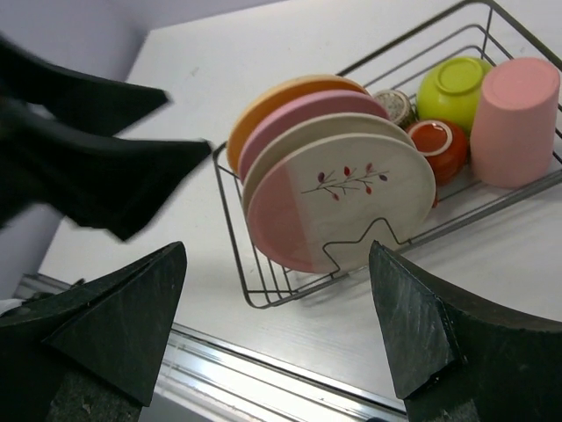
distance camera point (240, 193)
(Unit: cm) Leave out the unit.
59.3
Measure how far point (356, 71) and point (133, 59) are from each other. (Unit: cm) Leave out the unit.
70.1
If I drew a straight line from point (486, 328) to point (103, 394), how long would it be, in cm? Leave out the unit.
8.9
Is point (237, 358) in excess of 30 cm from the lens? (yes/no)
yes
